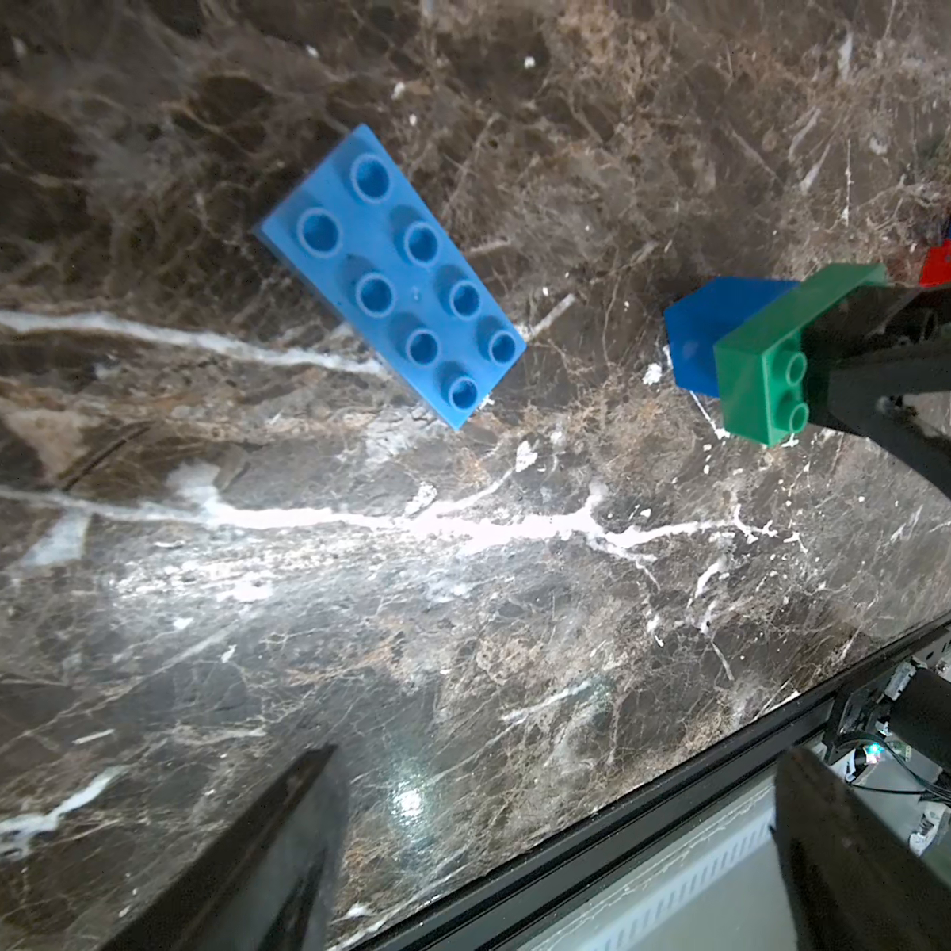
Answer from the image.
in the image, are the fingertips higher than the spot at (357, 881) yes
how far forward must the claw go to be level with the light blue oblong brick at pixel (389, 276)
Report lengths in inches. 2.8
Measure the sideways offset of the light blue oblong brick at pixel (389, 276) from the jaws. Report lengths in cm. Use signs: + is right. -4.0
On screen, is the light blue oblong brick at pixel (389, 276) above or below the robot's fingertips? above
